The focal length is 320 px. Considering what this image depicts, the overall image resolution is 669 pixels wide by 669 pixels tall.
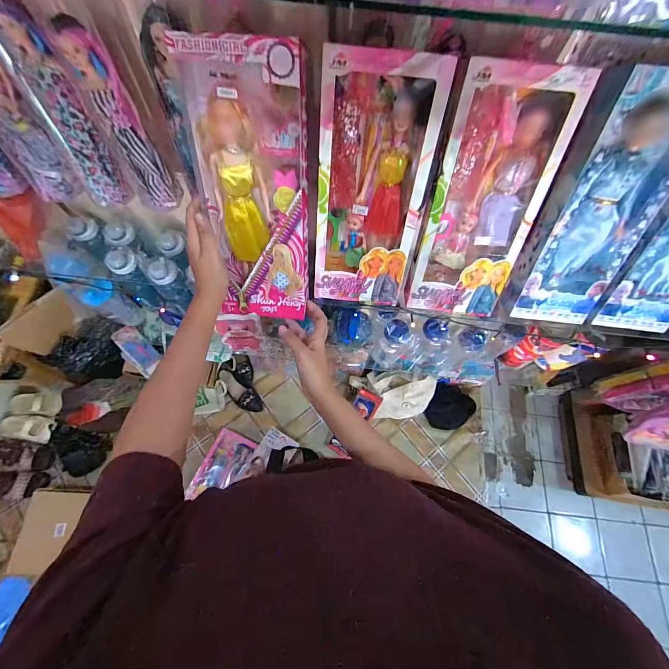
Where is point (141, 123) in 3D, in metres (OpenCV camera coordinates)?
(-0.294, -0.321, 0.489)

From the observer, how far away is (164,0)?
37.6 cm

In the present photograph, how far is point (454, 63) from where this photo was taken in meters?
0.33

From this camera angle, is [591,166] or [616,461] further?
[616,461]

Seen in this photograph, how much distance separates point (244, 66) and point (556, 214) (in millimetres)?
436

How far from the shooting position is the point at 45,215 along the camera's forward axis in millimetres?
821

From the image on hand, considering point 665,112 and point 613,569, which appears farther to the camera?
point 613,569

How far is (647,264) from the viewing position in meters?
0.47

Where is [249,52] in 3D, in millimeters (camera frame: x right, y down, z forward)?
(-87, -286, 326)

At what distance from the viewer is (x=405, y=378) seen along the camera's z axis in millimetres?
1309

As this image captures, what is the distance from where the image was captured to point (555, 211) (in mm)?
450

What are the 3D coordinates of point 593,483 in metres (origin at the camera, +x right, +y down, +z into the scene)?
(0.987, 0.568, 1.223)

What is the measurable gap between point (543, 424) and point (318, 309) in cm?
135.3

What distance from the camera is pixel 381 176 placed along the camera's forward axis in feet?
1.44

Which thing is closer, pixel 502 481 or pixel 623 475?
pixel 623 475

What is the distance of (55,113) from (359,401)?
1130mm

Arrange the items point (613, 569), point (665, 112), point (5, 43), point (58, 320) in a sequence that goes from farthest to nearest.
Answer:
point (613, 569)
point (58, 320)
point (5, 43)
point (665, 112)

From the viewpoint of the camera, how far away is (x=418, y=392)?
1242 millimetres

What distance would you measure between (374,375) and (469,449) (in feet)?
1.77

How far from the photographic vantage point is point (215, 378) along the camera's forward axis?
4.643 ft

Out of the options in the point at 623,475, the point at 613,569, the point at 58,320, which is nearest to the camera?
the point at 58,320

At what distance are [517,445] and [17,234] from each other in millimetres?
1793

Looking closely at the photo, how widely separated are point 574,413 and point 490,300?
111.1 cm
